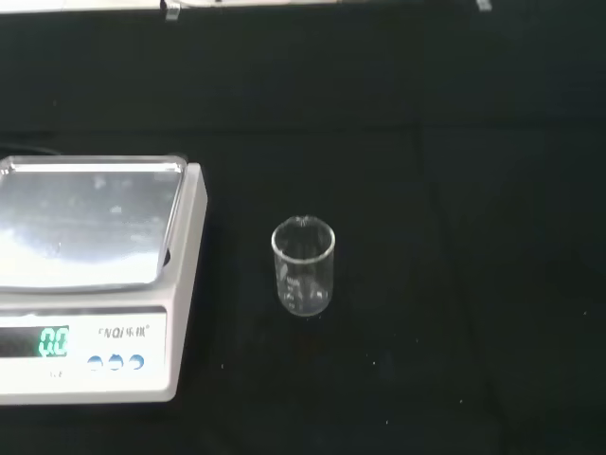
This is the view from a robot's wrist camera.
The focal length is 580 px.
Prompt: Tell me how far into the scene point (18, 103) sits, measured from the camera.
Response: roughly 0.756 metres

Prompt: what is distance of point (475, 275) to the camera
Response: roughly 0.545 metres

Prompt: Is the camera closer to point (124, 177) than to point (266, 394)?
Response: no

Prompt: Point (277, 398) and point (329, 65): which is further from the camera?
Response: point (329, 65)

